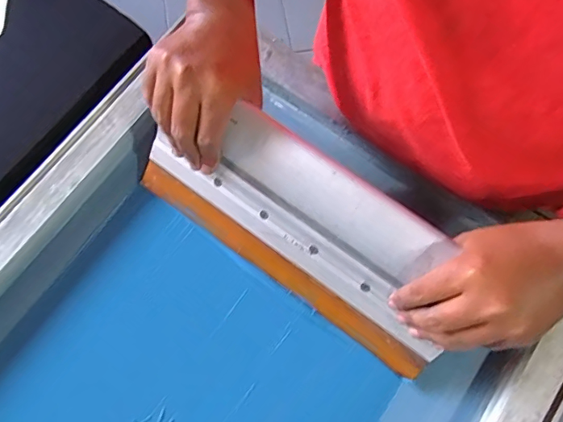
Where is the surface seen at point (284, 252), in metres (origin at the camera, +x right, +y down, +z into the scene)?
(0.002, 0.036, 0.400)

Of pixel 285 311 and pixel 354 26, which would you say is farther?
pixel 285 311

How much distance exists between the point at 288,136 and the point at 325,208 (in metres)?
0.062

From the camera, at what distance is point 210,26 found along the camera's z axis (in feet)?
1.193

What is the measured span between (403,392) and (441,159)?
0.198 meters

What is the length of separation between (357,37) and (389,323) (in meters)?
0.228

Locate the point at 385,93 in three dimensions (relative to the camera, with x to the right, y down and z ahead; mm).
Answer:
(82, -92, 368)

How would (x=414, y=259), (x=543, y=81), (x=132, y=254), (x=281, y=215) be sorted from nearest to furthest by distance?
(x=543, y=81)
(x=414, y=259)
(x=281, y=215)
(x=132, y=254)

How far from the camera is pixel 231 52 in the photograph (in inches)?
14.08

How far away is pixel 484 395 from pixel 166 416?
0.269 metres

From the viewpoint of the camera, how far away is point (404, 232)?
0.341 meters

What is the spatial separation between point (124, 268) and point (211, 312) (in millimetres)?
90

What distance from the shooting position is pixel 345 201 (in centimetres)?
35.0

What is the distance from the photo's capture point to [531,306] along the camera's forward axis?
0.991 feet

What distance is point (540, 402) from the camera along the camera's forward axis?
1.219 feet

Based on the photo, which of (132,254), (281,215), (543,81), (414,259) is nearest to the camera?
(543,81)

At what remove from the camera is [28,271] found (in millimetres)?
425

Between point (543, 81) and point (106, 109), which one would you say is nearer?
point (543, 81)

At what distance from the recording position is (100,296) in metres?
0.419

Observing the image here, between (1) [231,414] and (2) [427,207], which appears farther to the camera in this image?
(2) [427,207]

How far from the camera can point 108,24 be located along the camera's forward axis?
0.505m

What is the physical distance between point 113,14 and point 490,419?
0.532 m

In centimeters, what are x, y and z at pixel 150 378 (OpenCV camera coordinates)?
(-11.2, 14.4, 40.0)
